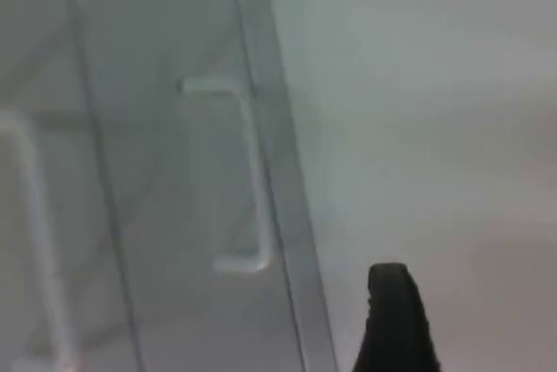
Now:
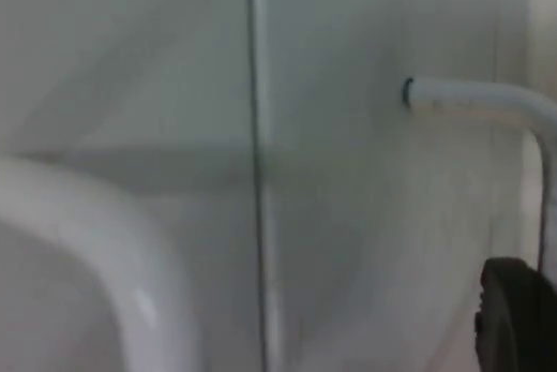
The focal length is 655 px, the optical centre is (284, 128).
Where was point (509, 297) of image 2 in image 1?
on the gripper
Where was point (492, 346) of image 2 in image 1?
on the gripper
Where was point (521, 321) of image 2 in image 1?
on the gripper
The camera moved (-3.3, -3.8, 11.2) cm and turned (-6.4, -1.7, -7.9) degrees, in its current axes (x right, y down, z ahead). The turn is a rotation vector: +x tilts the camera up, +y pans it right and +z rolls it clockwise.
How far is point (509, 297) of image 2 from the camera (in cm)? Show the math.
Same point in image 1: it moves with the camera, so can't triangulate
Depth by eye ≈ 10.3 cm
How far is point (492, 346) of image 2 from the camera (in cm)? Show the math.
Same point in image 1: it moves with the camera, so can't triangulate
Depth by eye ≈ 11.3 cm
